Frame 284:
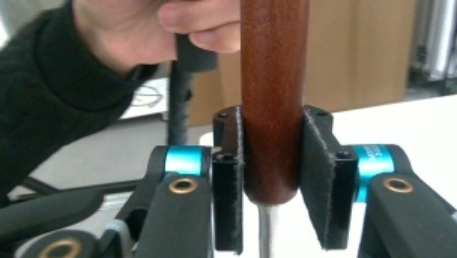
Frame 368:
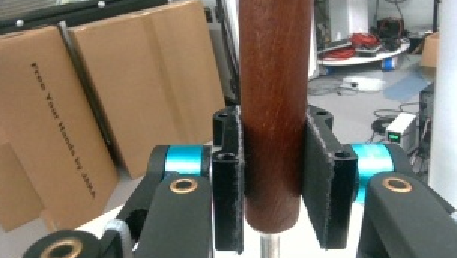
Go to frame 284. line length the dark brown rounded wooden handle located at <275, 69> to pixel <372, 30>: 198.5 cm
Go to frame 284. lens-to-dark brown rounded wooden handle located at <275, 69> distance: 8.9 cm
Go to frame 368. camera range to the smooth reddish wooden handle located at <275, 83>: 9.1 cm
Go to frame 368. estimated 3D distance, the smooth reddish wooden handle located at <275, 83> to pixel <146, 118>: 187.3 cm
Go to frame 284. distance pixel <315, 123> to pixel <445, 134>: 52.0 cm
